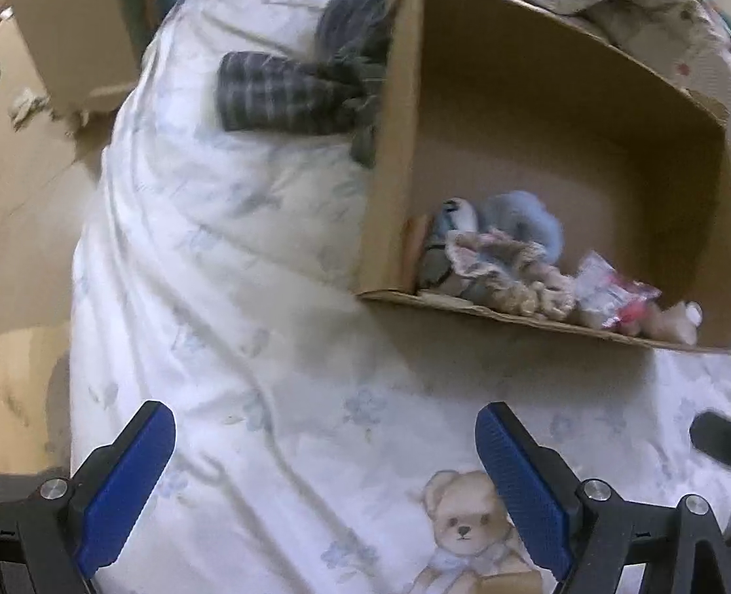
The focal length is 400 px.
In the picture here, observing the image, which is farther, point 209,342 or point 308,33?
point 308,33

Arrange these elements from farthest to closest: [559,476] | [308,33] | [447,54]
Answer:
[308,33] > [447,54] > [559,476]

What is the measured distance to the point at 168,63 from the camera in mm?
318

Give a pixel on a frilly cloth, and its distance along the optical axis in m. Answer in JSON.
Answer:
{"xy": [494, 265], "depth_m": 0.215}

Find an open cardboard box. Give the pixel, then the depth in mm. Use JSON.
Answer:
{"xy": [559, 82], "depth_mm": 245}

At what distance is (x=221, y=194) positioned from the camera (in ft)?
0.87

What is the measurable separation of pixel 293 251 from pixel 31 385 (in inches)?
21.04

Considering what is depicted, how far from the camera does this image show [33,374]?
0.46m

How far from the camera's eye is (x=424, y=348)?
0.25m

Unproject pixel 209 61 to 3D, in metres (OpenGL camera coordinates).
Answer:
(-0.147, 0.231, -0.325)

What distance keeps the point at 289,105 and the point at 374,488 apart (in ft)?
0.91

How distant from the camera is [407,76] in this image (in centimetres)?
17.5

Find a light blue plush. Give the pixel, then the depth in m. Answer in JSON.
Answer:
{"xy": [523, 226], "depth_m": 0.236}

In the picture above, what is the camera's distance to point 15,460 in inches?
16.01

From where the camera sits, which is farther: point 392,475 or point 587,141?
point 587,141

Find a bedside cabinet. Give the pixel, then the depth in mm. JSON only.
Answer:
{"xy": [81, 16], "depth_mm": 488}

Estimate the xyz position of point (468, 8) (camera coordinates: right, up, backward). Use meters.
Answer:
(0.067, 0.172, -0.192)

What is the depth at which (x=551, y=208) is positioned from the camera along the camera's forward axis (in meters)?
0.29

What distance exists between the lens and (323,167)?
292 millimetres

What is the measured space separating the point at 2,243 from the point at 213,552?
970 mm

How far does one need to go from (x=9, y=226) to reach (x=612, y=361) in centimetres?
116.1
